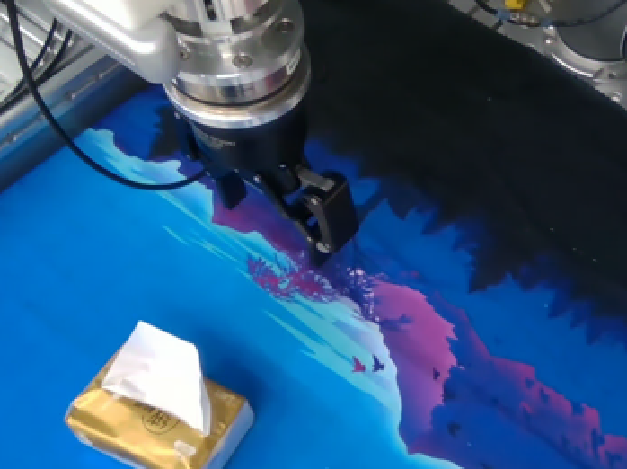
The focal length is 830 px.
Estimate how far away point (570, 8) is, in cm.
95.9
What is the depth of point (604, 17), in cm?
92.3
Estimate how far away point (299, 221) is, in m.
0.579
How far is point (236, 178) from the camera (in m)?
0.640
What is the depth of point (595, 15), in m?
0.932
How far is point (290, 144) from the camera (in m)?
0.528
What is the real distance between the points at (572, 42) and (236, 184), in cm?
51.8
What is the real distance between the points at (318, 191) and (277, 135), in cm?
4.4
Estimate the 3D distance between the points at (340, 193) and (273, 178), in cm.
4.7
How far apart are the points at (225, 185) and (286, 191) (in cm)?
9.4
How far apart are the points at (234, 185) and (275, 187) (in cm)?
9.4
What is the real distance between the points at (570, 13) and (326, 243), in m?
0.542
